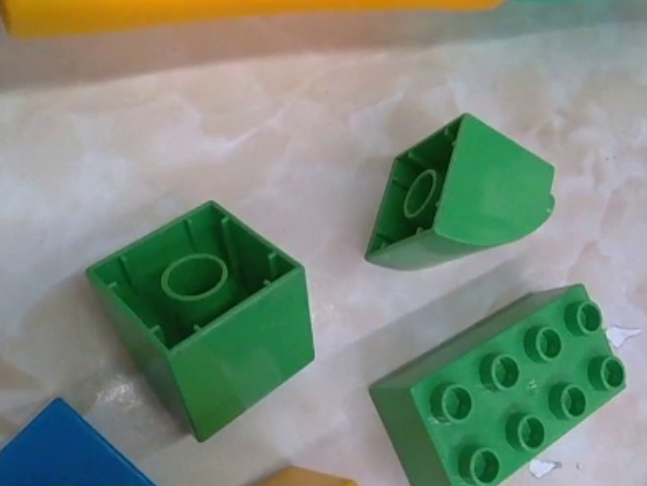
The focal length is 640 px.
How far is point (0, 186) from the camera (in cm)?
13.1
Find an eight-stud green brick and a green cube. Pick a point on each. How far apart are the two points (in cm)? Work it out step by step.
Eight-stud green brick: pixel (475, 407), depth ~ 15.0 cm
Green cube: pixel (205, 302), depth ~ 12.2 cm
Difference across the image ~ 6.3 cm
Depth difference = 15.0 - 12.2 = 2.8 cm
Total distance = sqrt(difference across the image**2 + depth difference**2) = sqrt(6.3**2 + 2.8**2) = 6.9 cm
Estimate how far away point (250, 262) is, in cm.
13.2
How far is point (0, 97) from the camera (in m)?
0.133
